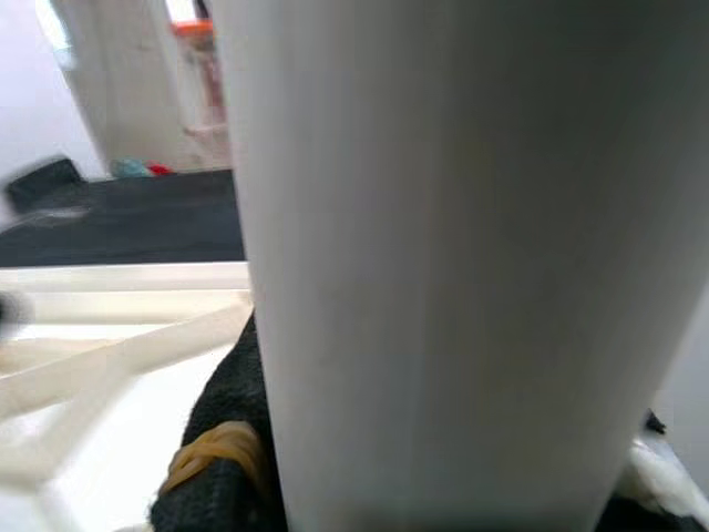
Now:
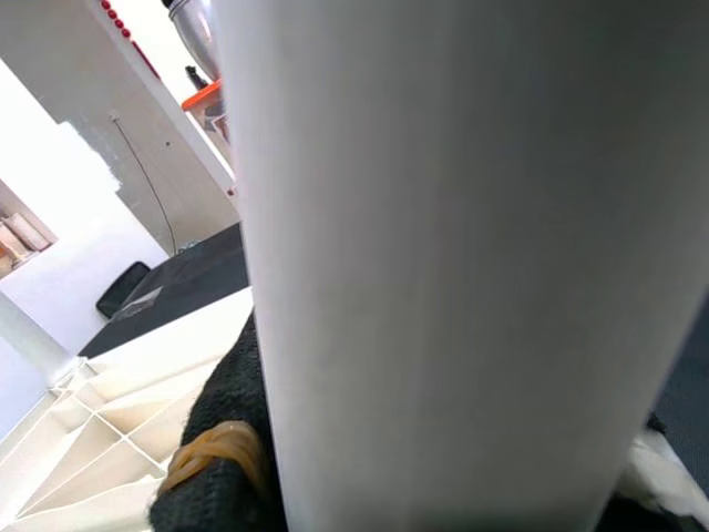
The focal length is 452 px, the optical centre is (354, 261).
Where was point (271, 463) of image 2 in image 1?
on the gripper
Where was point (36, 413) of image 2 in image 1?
out of view
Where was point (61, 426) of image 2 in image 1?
out of view
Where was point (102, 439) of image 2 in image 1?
out of view
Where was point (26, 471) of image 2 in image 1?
out of view
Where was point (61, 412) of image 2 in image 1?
out of view
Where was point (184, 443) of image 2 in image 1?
on the gripper
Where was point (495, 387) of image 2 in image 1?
out of view
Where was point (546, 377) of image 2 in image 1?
out of view
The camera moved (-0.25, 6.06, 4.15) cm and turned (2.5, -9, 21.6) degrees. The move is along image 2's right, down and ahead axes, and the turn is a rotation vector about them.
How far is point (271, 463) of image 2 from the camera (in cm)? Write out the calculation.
Match in image 1: it moves with the camera, so can't triangulate
Depth ≈ 6.9 cm
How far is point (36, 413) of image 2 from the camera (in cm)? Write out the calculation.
Match in image 1: out of view, so can't triangulate
Depth ≈ 50.8 cm
